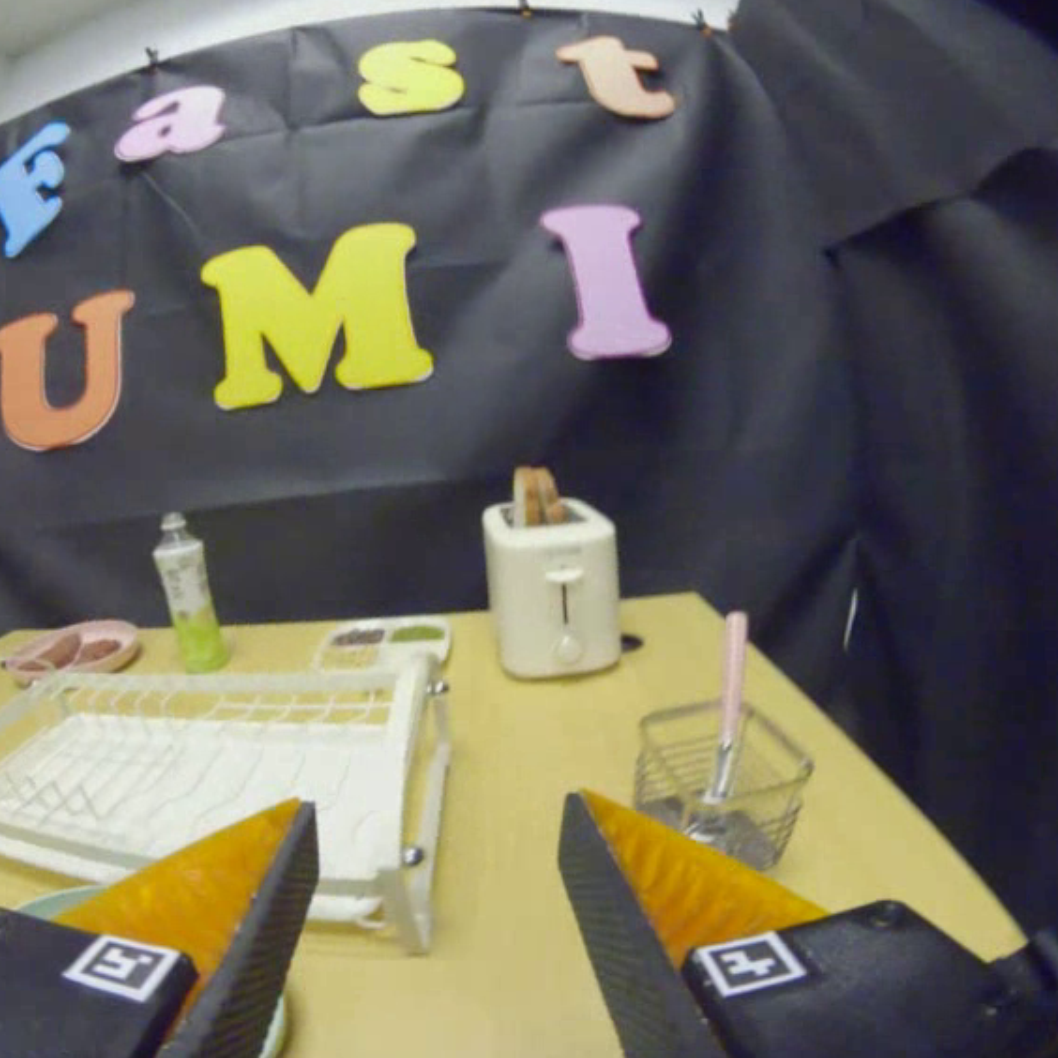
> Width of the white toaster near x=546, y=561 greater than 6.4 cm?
Yes
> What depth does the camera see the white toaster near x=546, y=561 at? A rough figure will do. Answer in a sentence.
The white toaster near x=546, y=561 is at a depth of 56 cm.
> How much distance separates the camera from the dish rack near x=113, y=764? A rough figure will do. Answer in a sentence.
From where the picture was taken, the dish rack near x=113, y=764 is about 47 cm away.
